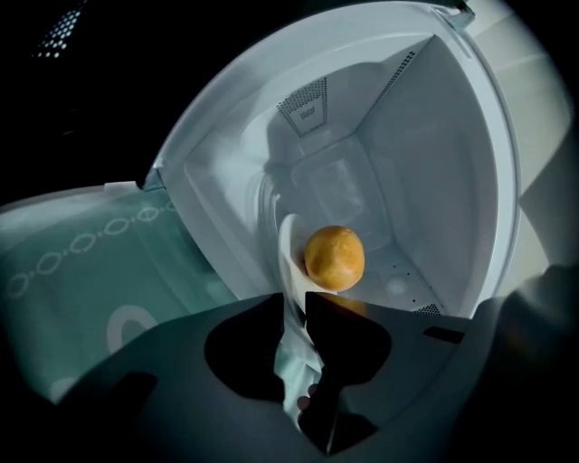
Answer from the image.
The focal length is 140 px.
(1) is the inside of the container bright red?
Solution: No, the inside is a pale grey-white.
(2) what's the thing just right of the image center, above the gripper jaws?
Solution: A round orange fruit
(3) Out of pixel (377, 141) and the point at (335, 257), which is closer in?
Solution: The nearer one is the point at (335, 257).
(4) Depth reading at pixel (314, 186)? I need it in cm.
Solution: Depth: 31.9 centimetres.
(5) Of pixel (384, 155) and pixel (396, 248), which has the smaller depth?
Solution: Closer: pixel (384, 155)
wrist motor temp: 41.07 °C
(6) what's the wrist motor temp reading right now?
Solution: The wrist motor is reading 41.07 °C.
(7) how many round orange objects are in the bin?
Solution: Just one
